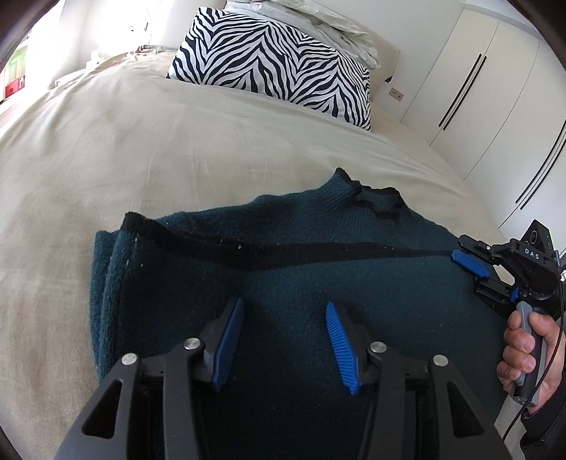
[request] Please tell me the depth of the spot at pixel <267, 296> as seen from the camera. I need it in m. Answer in a sentence.
[reply] The camera's distance to the spot at pixel <267, 296> comes out to 0.129 m.
[request] What is the Euclidean distance between the spot at pixel <205, 126> and the spot at pixel <132, 98>? I need it in m. Answer in a sentence.
[reply] Taking depth into account, the spot at pixel <205, 126> and the spot at pixel <132, 98> are 0.186 m apart.
[request] Which is further off, the spot at pixel <131, 233> or the spot at pixel <400, 212>? Answer in a sentence.
[reply] Of the spot at pixel <131, 233> and the spot at pixel <400, 212>, the one with the larger depth is the spot at pixel <400, 212>.
[request] Please report the distance between the lens and the spot at pixel <132, 98>. I need it in m. Answer in a sentence.
[reply] The camera is separated from the spot at pixel <132, 98> by 0.271 m.
[request] Judging from the image, how far is the spot at pixel <131, 233> from the spot at pixel <400, 212>? I need it in m. Answer in a sentence.
[reply] The direct distance between the spot at pixel <131, 233> and the spot at pixel <400, 212> works out to 0.289 m.
[request] Tell me the distance from the camera to the spot at pixel <205, 126>. I need it in m. Answer in a sentence.
[reply] Seen from the camera, the spot at pixel <205, 126> lies at a depth of 0.261 m.
[request] Distance from camera to the spot at pixel <182, 111>: does it exceed 0.16 m?
[reply] Yes.
